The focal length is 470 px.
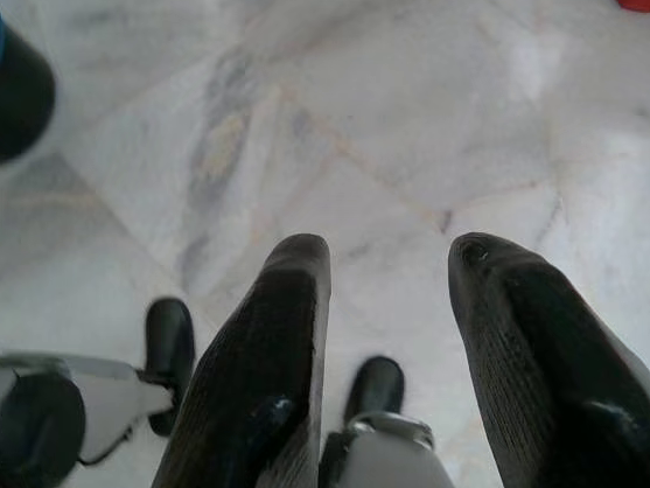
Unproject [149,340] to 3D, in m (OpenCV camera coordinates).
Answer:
(-0.225, 0.123, 0.605)

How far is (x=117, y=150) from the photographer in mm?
767

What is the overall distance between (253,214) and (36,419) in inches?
17.01

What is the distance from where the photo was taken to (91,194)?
2.514 feet

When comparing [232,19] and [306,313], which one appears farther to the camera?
[232,19]

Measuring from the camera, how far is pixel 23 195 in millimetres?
803

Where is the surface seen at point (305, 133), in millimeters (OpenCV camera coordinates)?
(-31, -167, 719)

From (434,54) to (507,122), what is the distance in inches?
5.88

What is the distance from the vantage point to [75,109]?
2.620 feet

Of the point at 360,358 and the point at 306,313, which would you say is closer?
the point at 306,313

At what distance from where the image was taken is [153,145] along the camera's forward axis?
0.754 metres

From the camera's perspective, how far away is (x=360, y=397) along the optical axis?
627 mm

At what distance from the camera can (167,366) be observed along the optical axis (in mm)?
592

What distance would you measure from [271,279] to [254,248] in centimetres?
64.2

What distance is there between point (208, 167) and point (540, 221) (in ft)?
1.624

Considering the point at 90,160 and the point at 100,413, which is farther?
the point at 90,160

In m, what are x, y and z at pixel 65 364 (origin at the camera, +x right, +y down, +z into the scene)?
(-0.209, 0.097, 0.380)

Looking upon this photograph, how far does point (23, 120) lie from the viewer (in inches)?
30.39

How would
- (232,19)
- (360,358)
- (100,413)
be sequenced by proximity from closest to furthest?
(100,413)
(360,358)
(232,19)

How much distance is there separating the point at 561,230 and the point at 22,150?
2.859 ft

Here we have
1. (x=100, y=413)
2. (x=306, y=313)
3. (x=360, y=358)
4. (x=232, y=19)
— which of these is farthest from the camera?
(x=232, y=19)

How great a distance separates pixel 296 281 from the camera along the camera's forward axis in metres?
0.072

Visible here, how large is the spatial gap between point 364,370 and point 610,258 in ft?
1.224
